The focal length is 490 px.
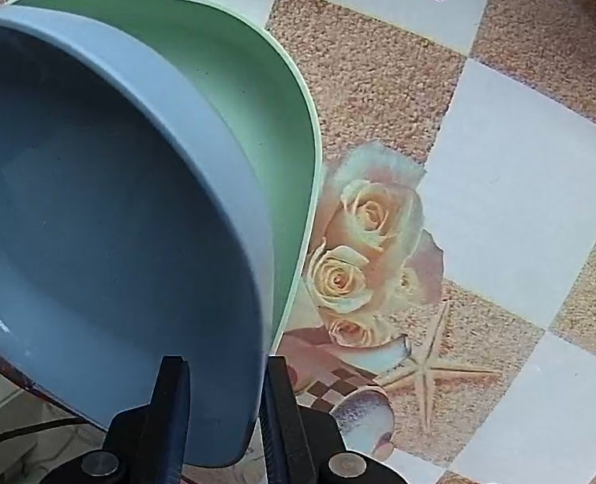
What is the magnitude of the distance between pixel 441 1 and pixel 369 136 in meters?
0.065

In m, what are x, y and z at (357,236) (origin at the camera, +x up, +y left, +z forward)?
(0.002, -0.025, 0.208)

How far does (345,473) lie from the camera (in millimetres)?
76

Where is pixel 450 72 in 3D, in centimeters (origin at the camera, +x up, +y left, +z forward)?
(6.8, -6.3, 18.3)

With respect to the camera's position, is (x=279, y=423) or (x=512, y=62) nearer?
(x=279, y=423)

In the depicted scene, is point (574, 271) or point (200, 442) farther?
point (574, 271)

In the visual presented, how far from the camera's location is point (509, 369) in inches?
7.99

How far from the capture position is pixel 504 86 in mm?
179

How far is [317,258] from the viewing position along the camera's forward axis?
214mm

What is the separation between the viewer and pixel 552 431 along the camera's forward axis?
0.206 meters

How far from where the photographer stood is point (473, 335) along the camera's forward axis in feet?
0.668

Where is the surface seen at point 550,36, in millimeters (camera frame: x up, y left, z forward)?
(83, -107, 169)

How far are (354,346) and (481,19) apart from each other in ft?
0.502

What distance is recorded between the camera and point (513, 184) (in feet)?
0.608

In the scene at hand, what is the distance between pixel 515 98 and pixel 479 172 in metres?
0.034

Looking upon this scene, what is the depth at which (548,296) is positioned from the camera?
7.51 inches

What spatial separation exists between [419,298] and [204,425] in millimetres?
111

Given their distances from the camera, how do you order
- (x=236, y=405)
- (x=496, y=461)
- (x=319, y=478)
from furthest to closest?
(x=496, y=461)
(x=236, y=405)
(x=319, y=478)

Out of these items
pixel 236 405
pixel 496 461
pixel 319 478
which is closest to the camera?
pixel 319 478

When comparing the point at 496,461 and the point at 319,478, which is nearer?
the point at 319,478

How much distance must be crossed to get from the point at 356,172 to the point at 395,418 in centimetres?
11.9

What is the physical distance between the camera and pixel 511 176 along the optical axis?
185 mm

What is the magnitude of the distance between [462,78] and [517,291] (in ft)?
0.297
